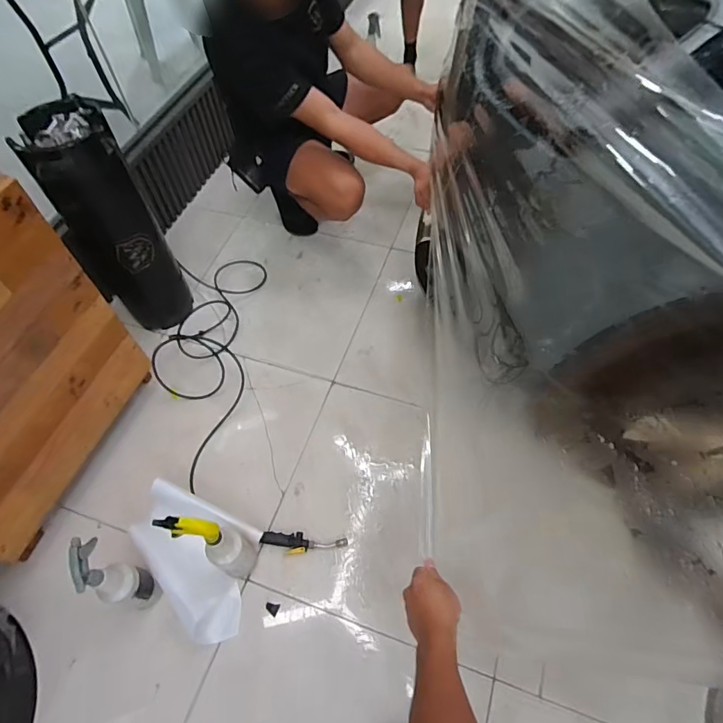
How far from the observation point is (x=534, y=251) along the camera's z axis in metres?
1.12

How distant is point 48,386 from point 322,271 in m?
0.91

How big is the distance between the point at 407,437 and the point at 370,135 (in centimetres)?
79.9

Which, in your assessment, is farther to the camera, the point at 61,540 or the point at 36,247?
the point at 61,540

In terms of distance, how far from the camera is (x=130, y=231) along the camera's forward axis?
1251mm

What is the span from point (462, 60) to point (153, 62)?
6.855 feet

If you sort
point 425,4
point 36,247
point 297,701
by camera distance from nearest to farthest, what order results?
point 36,247, point 297,701, point 425,4

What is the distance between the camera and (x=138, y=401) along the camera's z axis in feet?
4.01

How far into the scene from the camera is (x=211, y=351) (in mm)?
1274

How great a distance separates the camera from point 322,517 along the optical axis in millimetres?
1110

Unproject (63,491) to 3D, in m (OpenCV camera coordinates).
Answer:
(-0.746, 0.329, 1.062)

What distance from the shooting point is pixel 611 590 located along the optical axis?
962 millimetres

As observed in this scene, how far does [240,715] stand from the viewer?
92.6 centimetres

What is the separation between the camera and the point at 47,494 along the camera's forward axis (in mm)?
1016

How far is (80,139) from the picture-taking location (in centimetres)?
101.5

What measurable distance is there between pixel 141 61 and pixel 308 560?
2.41 meters

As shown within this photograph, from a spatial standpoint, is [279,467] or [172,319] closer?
[279,467]

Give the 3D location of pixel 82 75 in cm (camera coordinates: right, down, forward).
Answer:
(-100.5, -101.4, 165.8)

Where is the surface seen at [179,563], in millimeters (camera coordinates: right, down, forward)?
(-417, 464, 966)

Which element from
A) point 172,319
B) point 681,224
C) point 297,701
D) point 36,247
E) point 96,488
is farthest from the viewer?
point 172,319

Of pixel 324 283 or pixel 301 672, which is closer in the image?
pixel 301 672

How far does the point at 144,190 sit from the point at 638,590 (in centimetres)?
175.2

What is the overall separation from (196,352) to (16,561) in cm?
65.8
